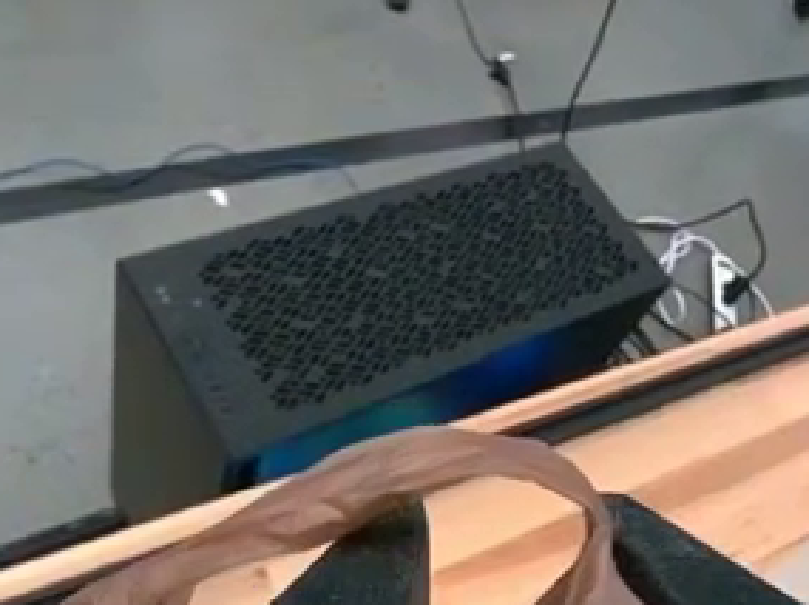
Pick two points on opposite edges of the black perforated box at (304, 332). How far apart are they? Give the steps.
Actual size ≈ 64.1 cm
Opposite edges: (115, 395), (624, 228)
Apparent size = √((624 − 115)² + (395 − 228)²) = 536 px
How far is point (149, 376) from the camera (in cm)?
93.9
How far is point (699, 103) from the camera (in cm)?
239.0
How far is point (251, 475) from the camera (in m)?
0.86
